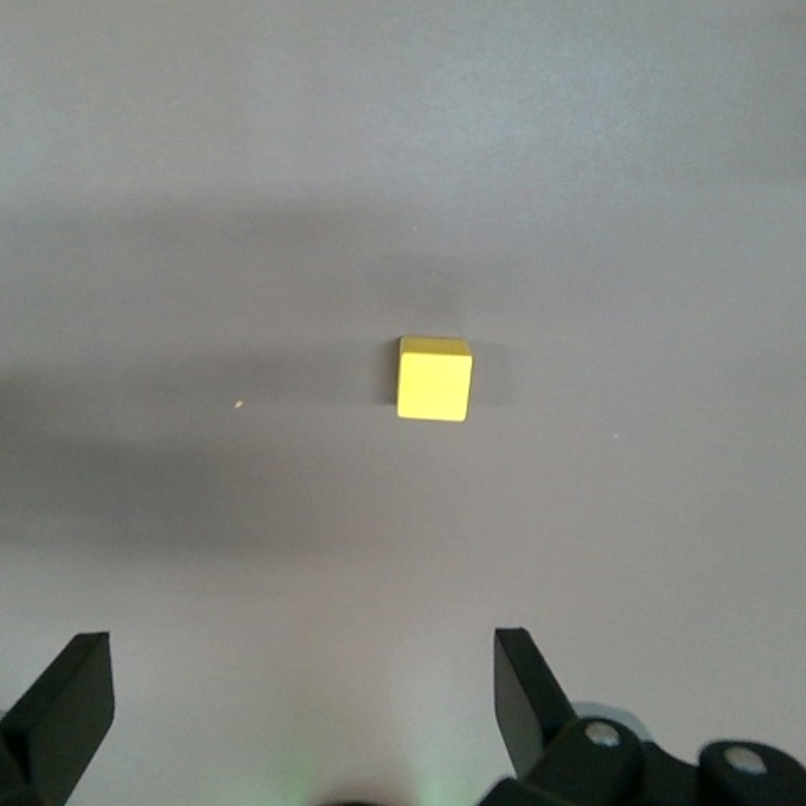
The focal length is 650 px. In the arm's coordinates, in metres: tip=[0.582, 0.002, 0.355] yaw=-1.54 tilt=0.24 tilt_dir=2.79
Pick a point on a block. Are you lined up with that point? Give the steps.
Block: at (435, 378)
Going straight down, the gripper lands at: (370, 327)
Offset right in the picture ≈ 0.049 m
Offset up in the picture ≈ -0.028 m
Picture right, in the arm's axes = (cos(yaw), sin(yaw)) = (cos(-1.54), sin(-1.54)) = (0.031, -1.000)
Picture up, in the arm's axes = (-sin(yaw), cos(yaw)) = (1.000, 0.031)
Move = offset right × picture right + offset up × picture up = 0.049 × (0.031, -1.000) + (-0.028) × (1.000, 0.031) = (-0.026, -0.050) m
New position = tip + move = (0.582, 0.002) + (-0.026, -0.050) = (0.556, -0.048) m
Distance to move = √((-0.026)² + (-0.050)²) = 0.056 m
Lined up (within 0.02 m)? 0.056 ≥ 0.02, so no
